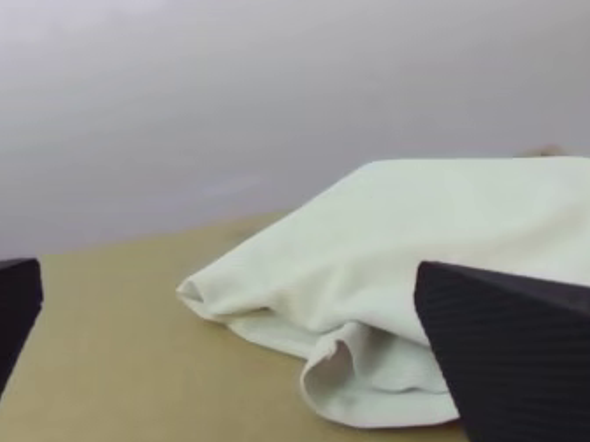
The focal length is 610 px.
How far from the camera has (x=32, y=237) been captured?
69.7 cm

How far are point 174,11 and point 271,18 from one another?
0.104 metres

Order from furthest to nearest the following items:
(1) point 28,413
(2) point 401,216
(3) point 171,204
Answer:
(3) point 171,204
(2) point 401,216
(1) point 28,413

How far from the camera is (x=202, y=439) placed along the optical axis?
296 millimetres

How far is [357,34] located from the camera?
626mm

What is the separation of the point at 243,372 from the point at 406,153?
40.4 cm

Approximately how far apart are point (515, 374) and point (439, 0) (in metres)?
0.610

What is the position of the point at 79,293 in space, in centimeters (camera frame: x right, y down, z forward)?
(-17.7, 6.5, 48.2)

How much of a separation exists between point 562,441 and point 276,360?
0.956 ft

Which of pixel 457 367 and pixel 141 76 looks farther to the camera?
pixel 141 76

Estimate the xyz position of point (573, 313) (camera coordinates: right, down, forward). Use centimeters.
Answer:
(3.3, 1.2, 6.7)

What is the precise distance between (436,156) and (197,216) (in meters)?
0.284

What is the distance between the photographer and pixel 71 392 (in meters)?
0.350

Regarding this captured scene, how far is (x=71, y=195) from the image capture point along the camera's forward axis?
2.227 feet

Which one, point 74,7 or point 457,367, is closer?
point 457,367

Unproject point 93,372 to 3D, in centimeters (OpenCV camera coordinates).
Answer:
(-12.6, 10.1, 36.7)

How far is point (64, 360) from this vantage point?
386 millimetres

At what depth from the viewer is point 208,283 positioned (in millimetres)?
397

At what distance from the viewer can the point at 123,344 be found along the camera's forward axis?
39.6 centimetres

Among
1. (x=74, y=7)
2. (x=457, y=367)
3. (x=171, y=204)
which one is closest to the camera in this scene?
(x=457, y=367)

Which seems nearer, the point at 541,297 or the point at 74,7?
the point at 541,297

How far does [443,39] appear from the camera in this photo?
63.4 cm

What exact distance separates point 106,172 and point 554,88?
537mm
